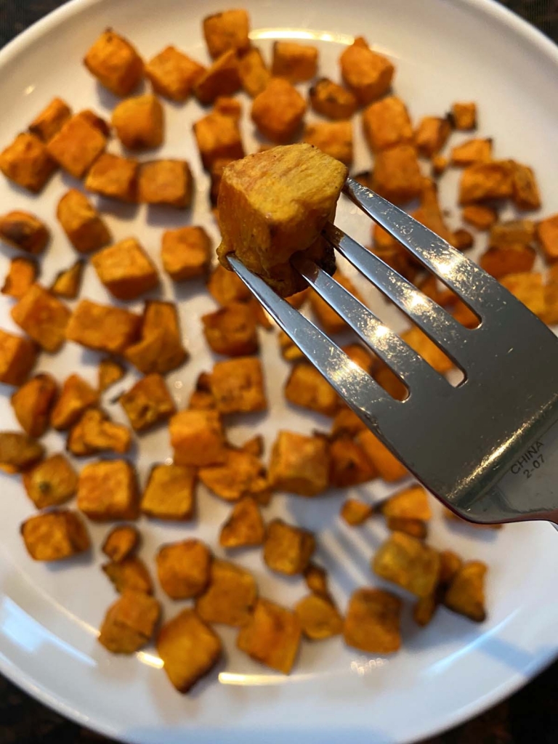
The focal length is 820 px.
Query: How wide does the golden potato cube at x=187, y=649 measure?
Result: 20 mm.
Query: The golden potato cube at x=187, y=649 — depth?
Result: 249 mm.
